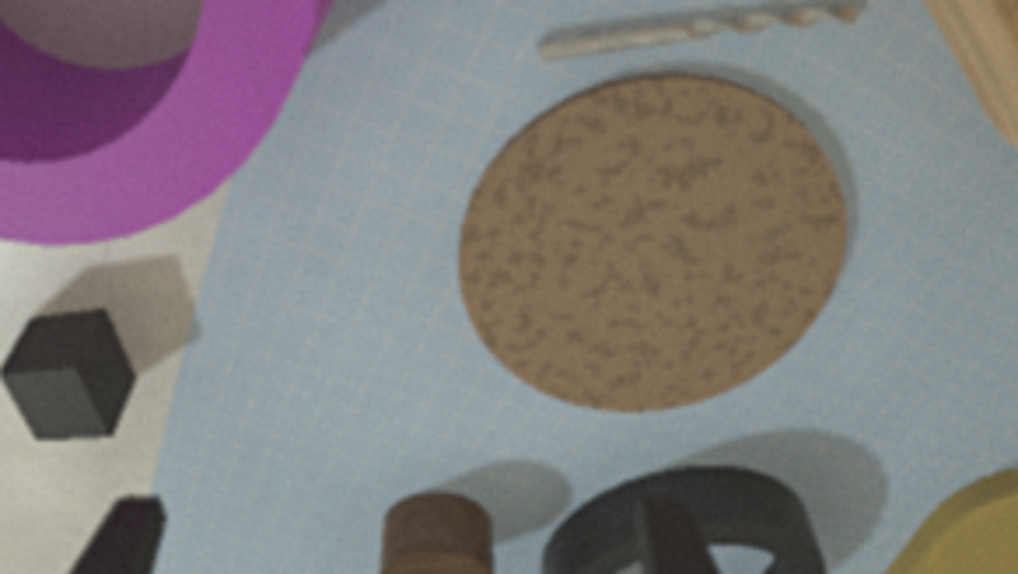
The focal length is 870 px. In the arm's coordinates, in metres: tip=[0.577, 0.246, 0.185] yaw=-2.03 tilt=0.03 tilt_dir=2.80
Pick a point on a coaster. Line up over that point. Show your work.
Coaster: pixel (652, 243)
Where the gripper would land: (426, 125)
Gap right in the picture ~ 0.055 m
Gap up in the picture ~ -0.030 m
Picture right, in the arm's axes = (cos(yaw), sin(yaw)) = (cos(-2.03), sin(-2.03)) = (-0.443, -0.896)
Picture up, in the arm's axes = (-sin(yaw), cos(yaw)) = (0.896, -0.443)
Move = gap right * picture right + gap up * picture up = 0.055 * (-0.443, -0.896) + (-0.030) * (0.896, -0.443) = (-0.051, -0.036) m
Target = tip + move = (0.577, 0.246) + (-0.051, -0.036) = (0.526, 0.210) m
Distance to move = sqrt((-0.051)**2 + (-0.036)**2) = 0.062 m
Lined up to begin with (within 0.02 m)? 0.062 >= 0.02, so no
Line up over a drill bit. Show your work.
Drill bit: pixel (687, 33)
Where the gripper would land: (426, 125)
Gap right in the picture ~ 0.058 m
Gap up in the picture ~ 0.025 m
Picture right, in the arm's axes = (cos(yaw), sin(yaw)) = (cos(-2.03), sin(-2.03)) = (-0.443, -0.896)
Picture up, in the arm's axes = (-sin(yaw), cos(yaw)) = (0.896, -0.443)
Move = gap right * picture right + gap up * picture up = 0.058 * (-0.443, -0.896) + 0.025 * (0.896, -0.443) = (-0.003, -0.063) m
Target = tip + move = (0.577, 0.246) + (-0.003, -0.063) = (0.574, 0.183) m
Distance to move = sqrt((-0.003)**2 + (-0.063)**2) = 0.063 m
Lined up to begin with (within 0.02 m)? 0.063 >= 0.02, so no
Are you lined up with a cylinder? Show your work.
Cylinder: pixel (435, 554)
Where the gripper would land: (426, 125)
Gap right in the picture ~ -0.001 m
Gap up in the picture ~ -0.127 m
Picture right, in the arm's axes = (cos(yaw), sin(yaw)) = (cos(-2.03), sin(-2.03)) = (-0.443, -0.896)
Picture up, in the arm's axes = (-sin(yaw), cos(yaw)) = (0.896, -0.443)
Move = gap right * picture right + gap up * picture up = -0.001 * (-0.443, -0.896) + (-0.127) * (0.896, -0.443) = (-0.113, 0.057) m
Target = tip + move = (0.577, 0.246) + (-0.113, 0.057) = (0.464, 0.303) m
Distance to move = sqrt((-0.113)**2 + 0.057**2) = 0.127 m
Lined up (within 0.02 m)? 0.127 >= 0.02, so no
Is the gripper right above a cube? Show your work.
Cube: pixel (68, 376)
Where the gripper would land: (426, 125)
Gap right in the picture ~ -0.095 m
Gap up in the picture ~ -0.055 m
Picture right, in the arm's axes = (cos(yaw), sin(yaw)) = (cos(-2.03), sin(-2.03)) = (-0.443, -0.896)
Picture up, in the arm's axes = (-sin(yaw), cos(yaw)) = (0.896, -0.443)
Move = gap right * picture right + gap up * picture up = -0.095 * (-0.443, -0.896) + (-0.055) * (0.896, -0.443) = (-0.007, 0.109) m
Target = tip + move = (0.577, 0.246) + (-0.007, 0.109) = (0.570, 0.355) m
Distance to move = sqrt((-0.007)**2 + 0.109**2) = 0.109 m
Lined up (within 0.02 m)? 0.109 >= 0.02, so no
